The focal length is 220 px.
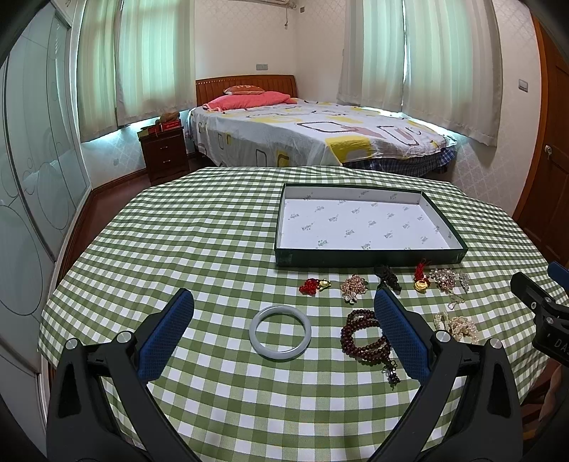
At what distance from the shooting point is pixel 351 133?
782mm

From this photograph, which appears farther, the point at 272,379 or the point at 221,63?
the point at 221,63

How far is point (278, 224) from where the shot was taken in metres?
0.34

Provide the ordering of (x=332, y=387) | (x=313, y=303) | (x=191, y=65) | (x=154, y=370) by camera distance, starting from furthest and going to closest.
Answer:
(x=191, y=65) > (x=313, y=303) > (x=332, y=387) > (x=154, y=370)

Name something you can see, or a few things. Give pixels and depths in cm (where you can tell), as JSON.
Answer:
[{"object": "checked desk", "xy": [177, 248], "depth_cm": 34.8}, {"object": "pale bangle", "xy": [280, 333]}]

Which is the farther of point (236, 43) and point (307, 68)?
point (307, 68)

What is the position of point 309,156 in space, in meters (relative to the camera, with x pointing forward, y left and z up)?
(0.724, -0.085, 0.250)

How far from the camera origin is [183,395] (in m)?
0.16

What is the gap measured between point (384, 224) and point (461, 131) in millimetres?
1616

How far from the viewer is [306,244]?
35.4 centimetres

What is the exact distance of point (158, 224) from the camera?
0.41 m

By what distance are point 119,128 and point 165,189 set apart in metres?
1.97

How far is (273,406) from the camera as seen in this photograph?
160 millimetres

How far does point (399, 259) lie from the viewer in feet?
0.96

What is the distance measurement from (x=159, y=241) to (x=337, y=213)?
1.153 feet

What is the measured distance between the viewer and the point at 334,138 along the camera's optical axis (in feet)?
2.29

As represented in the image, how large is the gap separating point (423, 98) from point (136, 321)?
2.09m

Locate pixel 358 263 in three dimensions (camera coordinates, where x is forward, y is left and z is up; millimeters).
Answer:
(303, -106, -50)
